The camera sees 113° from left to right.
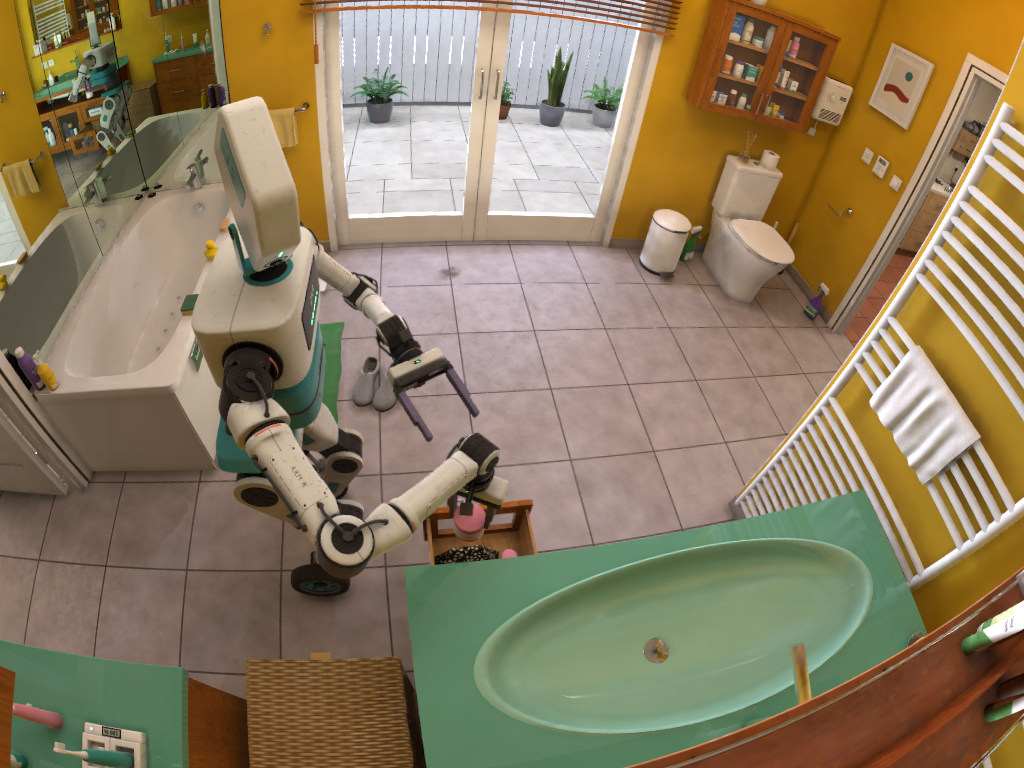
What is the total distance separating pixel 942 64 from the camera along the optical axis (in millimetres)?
1774

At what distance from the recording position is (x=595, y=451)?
2.238 meters

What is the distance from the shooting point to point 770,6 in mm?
2100

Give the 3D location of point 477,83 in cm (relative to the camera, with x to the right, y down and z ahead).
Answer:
(-18.1, -157.2, 239.3)

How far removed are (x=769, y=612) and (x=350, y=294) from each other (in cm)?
135.7

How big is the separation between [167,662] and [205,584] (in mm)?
346

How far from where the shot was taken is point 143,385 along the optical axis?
150.1 centimetres

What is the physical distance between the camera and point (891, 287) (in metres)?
3.713

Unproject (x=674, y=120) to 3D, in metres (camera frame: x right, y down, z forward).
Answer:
(0.949, -1.539, 2.654)

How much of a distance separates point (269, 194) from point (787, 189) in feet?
11.613

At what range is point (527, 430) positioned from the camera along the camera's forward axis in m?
2.272

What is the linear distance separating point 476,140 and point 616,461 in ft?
6.117

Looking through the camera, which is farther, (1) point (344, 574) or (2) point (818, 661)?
(2) point (818, 661)

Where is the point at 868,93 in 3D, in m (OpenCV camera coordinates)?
(2.276, -1.855, 2.385)

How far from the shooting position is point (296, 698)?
94.8 centimetres

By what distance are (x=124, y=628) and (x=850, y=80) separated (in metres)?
4.795

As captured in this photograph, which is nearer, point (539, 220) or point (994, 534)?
point (994, 534)

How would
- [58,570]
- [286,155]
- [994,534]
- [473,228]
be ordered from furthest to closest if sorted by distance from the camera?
[473,228]
[286,155]
[58,570]
[994,534]

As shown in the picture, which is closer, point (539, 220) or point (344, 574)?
point (344, 574)

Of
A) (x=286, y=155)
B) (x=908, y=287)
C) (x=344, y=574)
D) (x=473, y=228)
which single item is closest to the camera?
(x=344, y=574)

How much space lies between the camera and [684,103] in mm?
2572

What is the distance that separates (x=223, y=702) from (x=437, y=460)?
1.340 metres

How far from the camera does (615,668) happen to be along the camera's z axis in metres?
0.964
